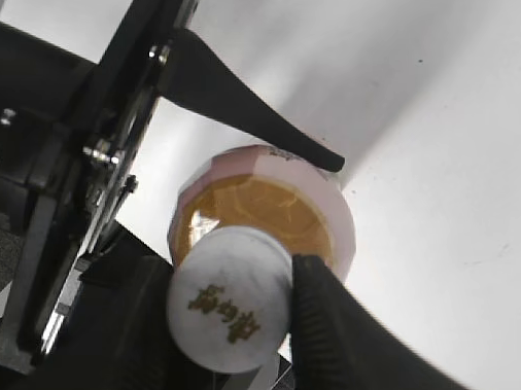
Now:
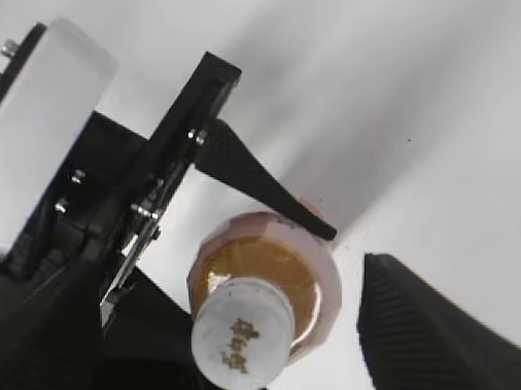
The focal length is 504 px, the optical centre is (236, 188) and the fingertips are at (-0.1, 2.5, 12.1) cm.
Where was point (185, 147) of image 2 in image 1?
[146, 70]
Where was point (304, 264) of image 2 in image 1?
[307, 205]
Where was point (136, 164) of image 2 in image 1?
[86, 96]
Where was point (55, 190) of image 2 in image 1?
out of view
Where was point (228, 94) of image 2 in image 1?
out of view
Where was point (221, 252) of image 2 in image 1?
[203, 198]
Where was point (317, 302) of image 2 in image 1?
[328, 247]
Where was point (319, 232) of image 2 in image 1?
[323, 162]
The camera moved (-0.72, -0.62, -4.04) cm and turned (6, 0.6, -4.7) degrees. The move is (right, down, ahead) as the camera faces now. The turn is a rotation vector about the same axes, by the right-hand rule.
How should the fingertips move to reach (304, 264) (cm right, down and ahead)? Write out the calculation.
Match in image 1: (307, 205)
Lens distortion: small
Without the rotation = (307, 205) rotated by (-6, -0.6, 4.7) degrees = (298, 264)
Parallax in x = 298 - 304 = -6 px, too small to triangulate
Depth by eye ≈ 19.3 cm
Right of the camera = (x - centre x) · depth / focal length = (304 - 236) · 19.3 / 504 = 2.6 cm
Down from the camera = (y - centre y) · depth / focal length = (264 - 188) · 19.3 / 504 = 2.9 cm
From the fingertips = (right, down, depth) - fingertips = (2.6, 2.9, 19.3) - (-0.1, 2.5, 12.1) = (2.7, 0.4, 7.2) cm
Between the fingers? no
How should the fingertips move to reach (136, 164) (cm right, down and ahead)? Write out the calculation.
Match in image 1: (86, 96)
Lens distortion: small
Without the rotation = (86, 96) rotated by (-6, -0.6, 4.7) degrees = (88, 137)
Parallax in x = 88 - 136 = -48 px
Pixels from centre = 88 - 236 = -148 px
Depth = (focal length · move right - pixels from centre · move ahead) / parallax = (504 · (-0.72) - (-148) · (-4.04)) / (-48) = (-362.88 - 597.92) / (-48) = -960.8 / (-48) = 20.0 cm
Right of the camera = (x - centre x) · depth / focal length = (136 - 236) · 20.0 / 504 = -4.0 cm
Down from the camera = (y - centre y) · depth / focal length = (164 - 188) · 20.0 / 504 = -1.0 cm
From the fingertips = (right, down, depth) - fingertips = (-4.0, -1.0, 20.0) - (-0.1, 2.5, 12.1) = (-3.9, -3.5, 7.9) cm
Between the fingers? no
